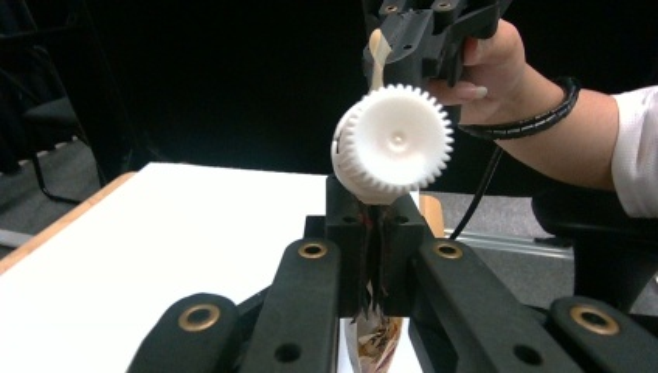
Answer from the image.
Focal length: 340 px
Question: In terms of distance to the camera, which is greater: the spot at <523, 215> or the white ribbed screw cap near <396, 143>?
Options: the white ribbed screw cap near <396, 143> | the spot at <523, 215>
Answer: the spot at <523, 215>

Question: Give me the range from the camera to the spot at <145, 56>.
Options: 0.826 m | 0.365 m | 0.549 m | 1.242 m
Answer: 1.242 m

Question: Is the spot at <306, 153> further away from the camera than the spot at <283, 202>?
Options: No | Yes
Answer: Yes

